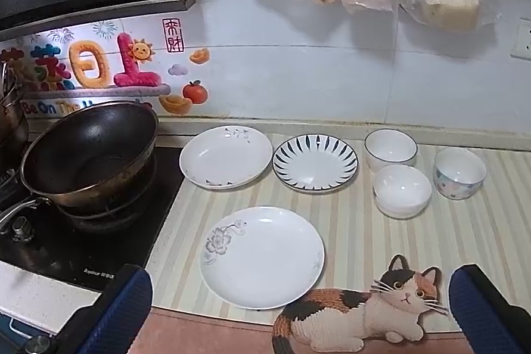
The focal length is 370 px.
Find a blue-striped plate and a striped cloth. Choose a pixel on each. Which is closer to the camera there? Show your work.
Blue-striped plate: at (316, 162), depth ≈ 79.1 cm
Striped cloth: at (505, 233), depth ≈ 62.2 cm
Compare the depths: 62.2 < 79.1
Answer: striped cloth
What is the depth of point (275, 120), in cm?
85.0
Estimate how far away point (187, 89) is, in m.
0.812
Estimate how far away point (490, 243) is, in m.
0.609
